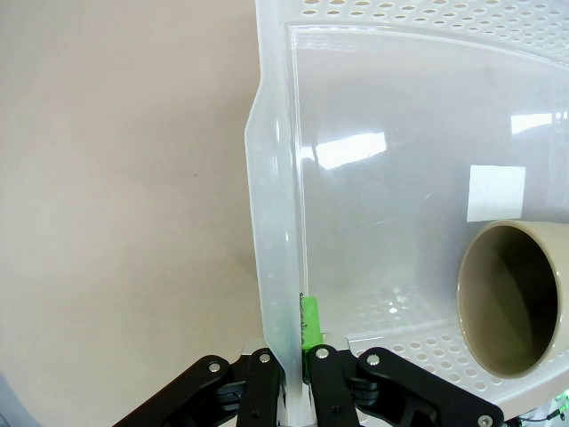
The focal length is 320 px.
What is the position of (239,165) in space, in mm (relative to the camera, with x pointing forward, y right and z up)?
(192, -27, 32)

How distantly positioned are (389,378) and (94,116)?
22.6 cm

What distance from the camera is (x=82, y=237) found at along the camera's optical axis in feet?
0.705

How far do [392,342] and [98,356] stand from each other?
25.7 cm

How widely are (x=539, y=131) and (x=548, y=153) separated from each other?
0.018 metres

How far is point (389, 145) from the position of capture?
0.164m

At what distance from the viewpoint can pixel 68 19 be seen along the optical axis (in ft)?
0.547

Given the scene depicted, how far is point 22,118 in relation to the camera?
0.189m

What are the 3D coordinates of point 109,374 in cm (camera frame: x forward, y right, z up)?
(25.5, -16.9, -15.1)

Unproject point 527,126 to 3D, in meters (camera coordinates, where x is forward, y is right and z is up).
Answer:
(0.162, 0.159, 0.060)

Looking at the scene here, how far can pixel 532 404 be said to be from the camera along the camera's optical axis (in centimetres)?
24.5

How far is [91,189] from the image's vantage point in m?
0.204

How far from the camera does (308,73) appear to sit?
0.153 metres

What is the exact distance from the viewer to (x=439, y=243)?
0.178 metres

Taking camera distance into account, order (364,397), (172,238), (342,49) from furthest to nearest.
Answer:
(172,238) > (342,49) > (364,397)

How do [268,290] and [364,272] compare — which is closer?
[268,290]

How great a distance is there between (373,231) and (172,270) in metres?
0.139

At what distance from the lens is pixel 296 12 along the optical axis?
13.6 cm

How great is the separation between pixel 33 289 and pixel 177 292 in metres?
0.161

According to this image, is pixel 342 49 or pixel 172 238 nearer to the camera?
pixel 342 49

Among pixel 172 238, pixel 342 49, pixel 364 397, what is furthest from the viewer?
pixel 172 238

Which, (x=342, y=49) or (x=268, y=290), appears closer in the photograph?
(x=268, y=290)

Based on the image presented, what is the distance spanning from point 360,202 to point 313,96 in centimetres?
6.1
